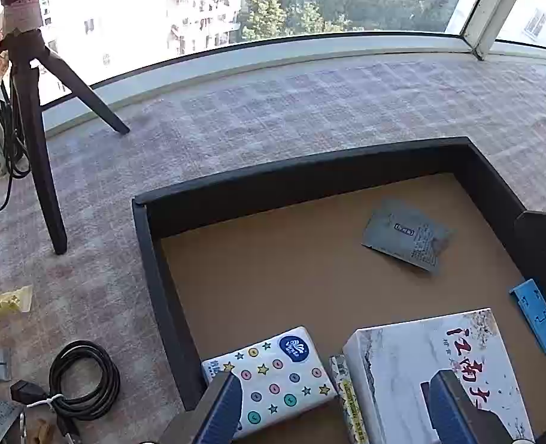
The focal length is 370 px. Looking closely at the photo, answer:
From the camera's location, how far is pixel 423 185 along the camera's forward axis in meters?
0.37

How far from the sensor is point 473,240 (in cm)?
33.3

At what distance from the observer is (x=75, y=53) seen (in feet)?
1.20

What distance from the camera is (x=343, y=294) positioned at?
0.28 meters

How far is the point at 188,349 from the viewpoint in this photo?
222mm

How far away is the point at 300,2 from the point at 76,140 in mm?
350

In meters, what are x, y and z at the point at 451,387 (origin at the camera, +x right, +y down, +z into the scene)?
(0.048, 0.044, 0.083)

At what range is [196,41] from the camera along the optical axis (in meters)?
0.45

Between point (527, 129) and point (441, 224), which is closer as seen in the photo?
point (441, 224)

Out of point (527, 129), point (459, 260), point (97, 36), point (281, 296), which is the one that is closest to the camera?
point (281, 296)

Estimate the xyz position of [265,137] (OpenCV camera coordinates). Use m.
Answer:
(-0.010, -0.092, 0.397)

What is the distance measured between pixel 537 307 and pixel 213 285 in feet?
0.99

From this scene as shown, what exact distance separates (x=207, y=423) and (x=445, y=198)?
358mm

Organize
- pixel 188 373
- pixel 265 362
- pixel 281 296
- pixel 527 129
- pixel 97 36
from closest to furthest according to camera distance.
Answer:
pixel 188 373, pixel 265 362, pixel 281 296, pixel 97 36, pixel 527 129

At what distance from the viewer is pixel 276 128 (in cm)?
40.8

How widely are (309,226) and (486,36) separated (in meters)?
0.67

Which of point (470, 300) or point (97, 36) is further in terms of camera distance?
point (97, 36)

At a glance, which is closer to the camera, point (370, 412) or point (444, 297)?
point (370, 412)

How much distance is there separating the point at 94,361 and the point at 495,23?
2.895 feet

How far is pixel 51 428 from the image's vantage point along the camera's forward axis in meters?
0.20

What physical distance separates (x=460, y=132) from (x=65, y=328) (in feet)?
1.69

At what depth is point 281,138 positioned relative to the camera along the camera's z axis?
39.9 cm

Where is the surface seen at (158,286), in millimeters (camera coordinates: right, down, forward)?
(-75, 39, 228)
